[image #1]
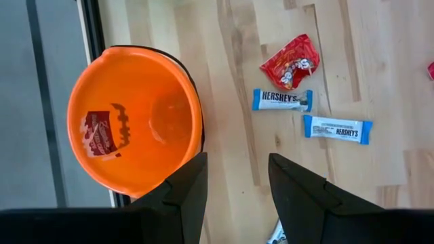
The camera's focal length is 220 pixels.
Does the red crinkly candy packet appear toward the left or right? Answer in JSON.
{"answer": "right"}
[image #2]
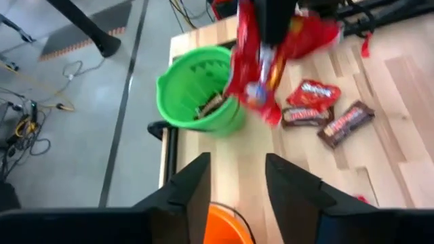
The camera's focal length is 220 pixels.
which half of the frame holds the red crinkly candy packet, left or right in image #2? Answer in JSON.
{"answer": "right"}
